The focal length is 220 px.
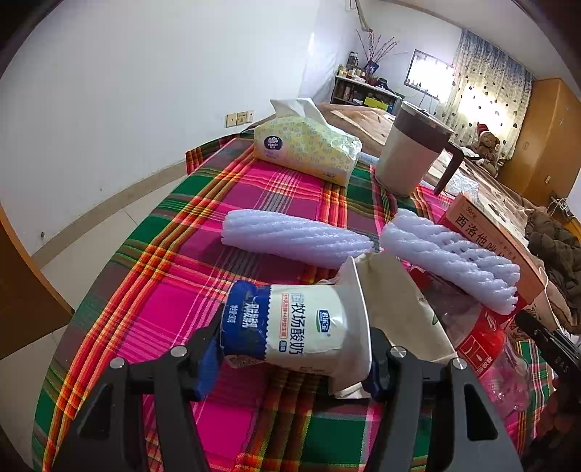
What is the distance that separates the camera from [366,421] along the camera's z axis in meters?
0.102

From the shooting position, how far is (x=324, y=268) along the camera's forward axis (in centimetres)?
17.7

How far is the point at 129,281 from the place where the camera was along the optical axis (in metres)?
0.135

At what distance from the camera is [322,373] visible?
0.093 m

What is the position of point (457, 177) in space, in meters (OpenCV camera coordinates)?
(0.396, -0.173, 0.388)

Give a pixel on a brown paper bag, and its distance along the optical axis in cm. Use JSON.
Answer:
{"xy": [399, 301], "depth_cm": 11.8}

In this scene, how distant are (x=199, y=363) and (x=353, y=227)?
194mm

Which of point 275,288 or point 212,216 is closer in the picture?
point 275,288

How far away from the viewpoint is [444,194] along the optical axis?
0.345m

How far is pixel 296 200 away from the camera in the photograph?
0.769ft

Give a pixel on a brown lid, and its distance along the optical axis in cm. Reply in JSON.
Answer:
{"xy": [425, 114], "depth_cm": 22.4}

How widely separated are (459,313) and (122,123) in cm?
114.5

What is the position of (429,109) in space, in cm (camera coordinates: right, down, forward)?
(160.5, -159.4, 175.3)

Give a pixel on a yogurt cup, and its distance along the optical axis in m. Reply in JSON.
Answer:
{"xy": [294, 327], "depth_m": 0.088}

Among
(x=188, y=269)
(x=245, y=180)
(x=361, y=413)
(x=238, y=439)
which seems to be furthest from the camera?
(x=245, y=180)

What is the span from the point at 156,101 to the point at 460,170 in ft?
5.204

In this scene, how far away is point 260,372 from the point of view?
116 millimetres

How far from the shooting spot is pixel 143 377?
0.199ft

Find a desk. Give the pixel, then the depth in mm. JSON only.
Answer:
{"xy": [283, 189], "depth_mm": 245}

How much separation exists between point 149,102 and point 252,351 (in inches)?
43.90

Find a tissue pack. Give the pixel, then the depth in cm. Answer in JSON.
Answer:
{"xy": [309, 149], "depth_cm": 25.2}

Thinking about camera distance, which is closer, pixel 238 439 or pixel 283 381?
pixel 238 439
